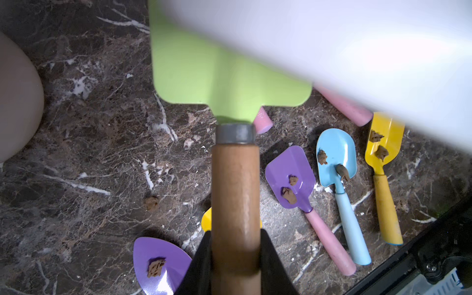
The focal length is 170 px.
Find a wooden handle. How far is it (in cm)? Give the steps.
Position in the image: (235, 159)
Edges: (212, 219), (259, 219)
Apparent size = 259 - 212 = 47 px
Actual size ~ 2.0 cm
Distance = focal length * actual size / apparent size = 170 * 2.0 / 47 = 7.2 cm
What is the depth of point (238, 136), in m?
0.07
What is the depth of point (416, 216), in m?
0.30
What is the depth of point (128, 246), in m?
0.23
